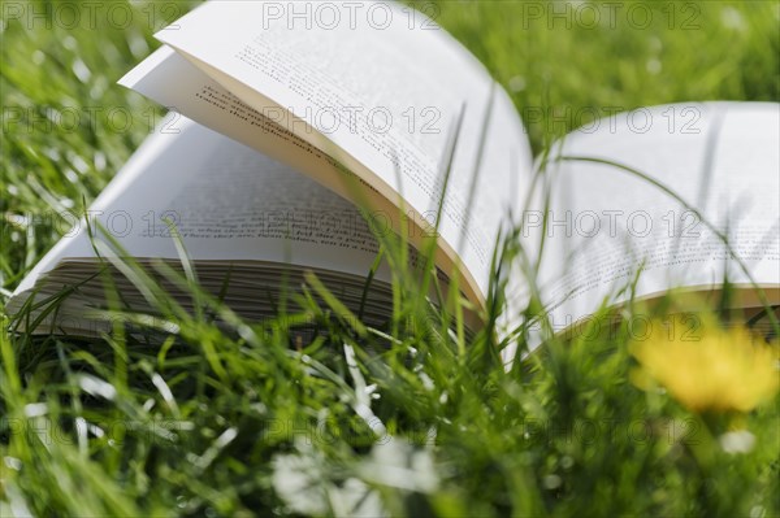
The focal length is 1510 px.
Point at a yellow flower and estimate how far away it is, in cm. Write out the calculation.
Pixel: (709, 368)
Endpoints: (633, 355), (778, 377)
Size in pixels = √((778 - 633)² + (377 - 355)²) = 147 px
Actual size ≈ 3.8 cm
Depth = focal length · actual size / size in pixels = 1510 · 3.8 / 147 = 39.0 cm
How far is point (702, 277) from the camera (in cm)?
49.3
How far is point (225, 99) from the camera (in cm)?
50.0
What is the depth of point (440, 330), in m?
0.465
